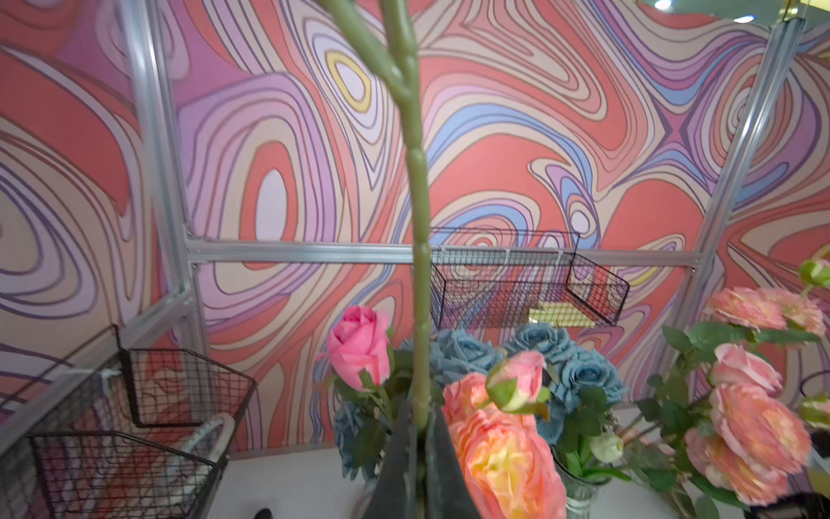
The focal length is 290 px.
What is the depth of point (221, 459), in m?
0.31
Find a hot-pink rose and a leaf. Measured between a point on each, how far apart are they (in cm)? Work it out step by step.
Hot-pink rose: at (359, 341), depth ≈ 20.6 cm
Leaf: at (678, 341), depth ≈ 42.1 cm
Gap in the image plane ≈ 42.6 cm
Depth gap = 42.1 − 20.6 = 21.5 cm
Distance = √(gap in the image plane² + depth gap²) = √(42.6² + 21.5²) = 47.7 cm
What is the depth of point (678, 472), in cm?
35.1
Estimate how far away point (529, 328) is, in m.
0.44
